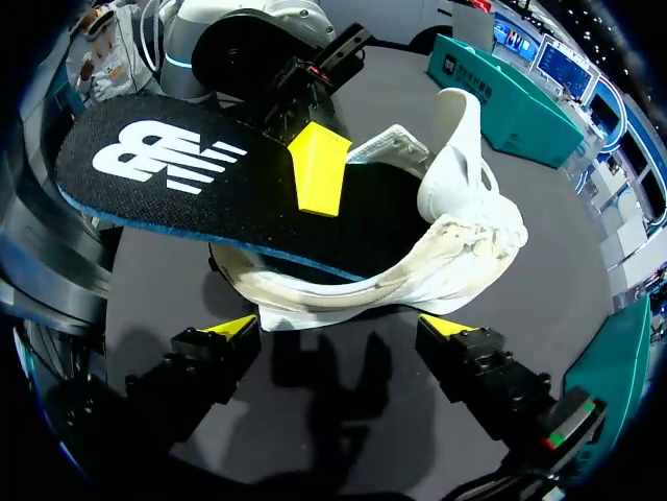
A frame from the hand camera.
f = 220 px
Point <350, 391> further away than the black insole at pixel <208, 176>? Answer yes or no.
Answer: yes
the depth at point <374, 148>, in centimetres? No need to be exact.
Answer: Depth: 13 cm.
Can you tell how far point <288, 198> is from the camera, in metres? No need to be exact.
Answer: Close to 0.09 m.
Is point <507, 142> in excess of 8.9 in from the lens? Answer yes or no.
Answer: yes
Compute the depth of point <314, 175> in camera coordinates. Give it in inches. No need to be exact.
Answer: 4 in from the camera.
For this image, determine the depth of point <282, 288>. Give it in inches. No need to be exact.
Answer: Depth: 4 in.
